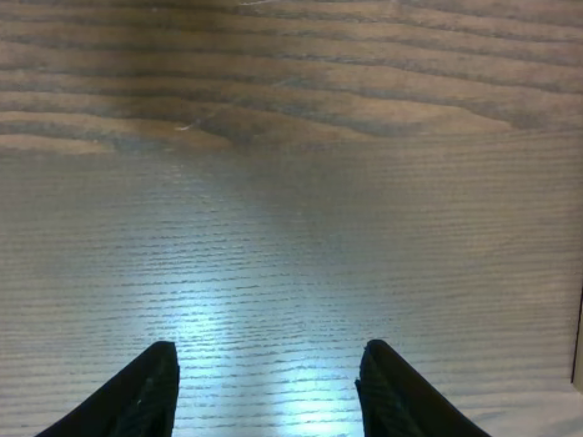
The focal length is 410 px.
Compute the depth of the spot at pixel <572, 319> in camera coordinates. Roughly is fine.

Roughly 27 cm

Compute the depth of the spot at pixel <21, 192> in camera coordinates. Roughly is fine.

Roughly 20 cm

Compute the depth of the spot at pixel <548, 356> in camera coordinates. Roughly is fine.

Roughly 27 cm

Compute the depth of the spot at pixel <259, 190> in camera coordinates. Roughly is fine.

Roughly 22 cm

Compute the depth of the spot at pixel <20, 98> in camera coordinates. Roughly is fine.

Roughly 19 cm

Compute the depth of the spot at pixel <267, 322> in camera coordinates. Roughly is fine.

Roughly 23 cm

